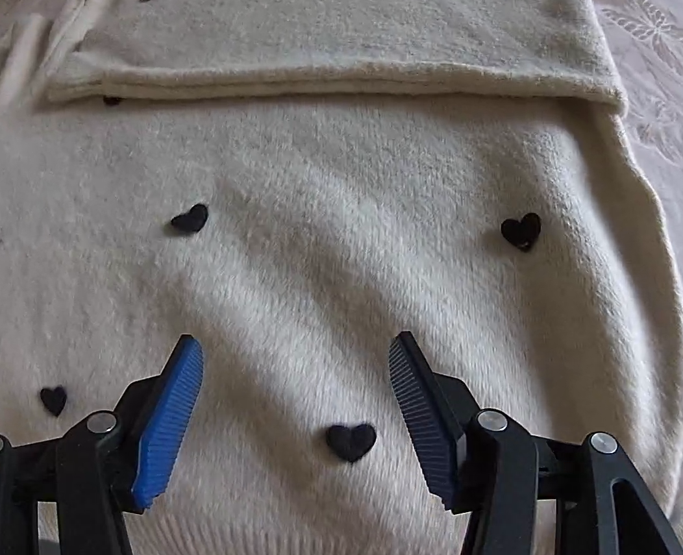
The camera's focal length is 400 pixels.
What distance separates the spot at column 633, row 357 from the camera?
About 15.3 cm.

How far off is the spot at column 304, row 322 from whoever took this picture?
About 18.3 cm.

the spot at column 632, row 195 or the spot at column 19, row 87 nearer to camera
The spot at column 632, row 195.

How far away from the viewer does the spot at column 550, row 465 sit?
About 7.3 cm.

